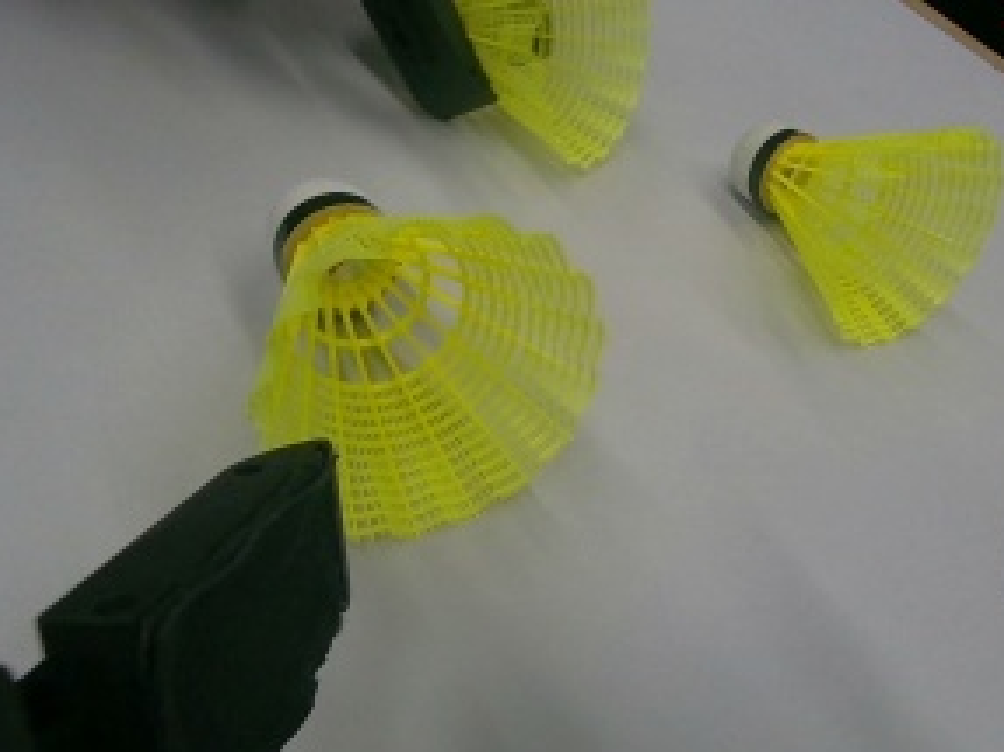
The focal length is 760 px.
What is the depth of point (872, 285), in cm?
23.5
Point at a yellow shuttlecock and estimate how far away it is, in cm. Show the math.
Position in the image: (879, 201)
Edge pixels: (864, 341), (868, 138)
Apparent size = √((868 − 864)² + (341 − 138)²) = 203 px
Real size ≈ 5.8 cm
Distance = focal length × real size ÷ apparent size = 760 × 5.8 ÷ 203 = 21.7 cm
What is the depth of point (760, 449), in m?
0.190
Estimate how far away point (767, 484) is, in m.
0.184
